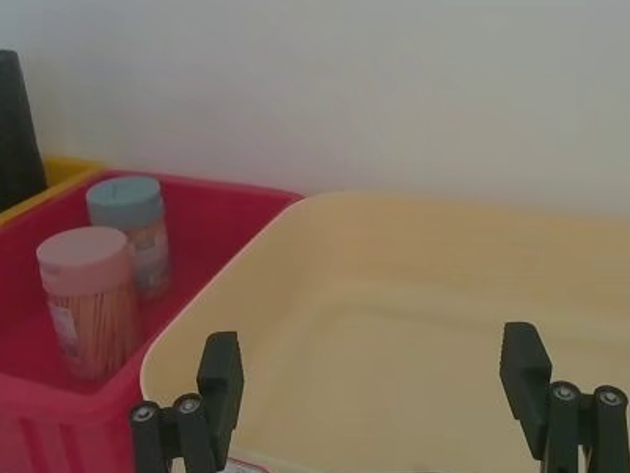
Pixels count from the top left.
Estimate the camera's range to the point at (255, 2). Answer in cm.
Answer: 42.4 cm or so.
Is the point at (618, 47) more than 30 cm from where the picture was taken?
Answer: yes
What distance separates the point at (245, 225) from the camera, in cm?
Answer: About 47.0 cm.
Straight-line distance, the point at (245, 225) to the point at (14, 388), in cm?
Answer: Looks like 22.2 cm.
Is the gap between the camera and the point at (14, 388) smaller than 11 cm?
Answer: no
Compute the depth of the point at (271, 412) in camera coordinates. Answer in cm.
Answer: About 36.0 cm.
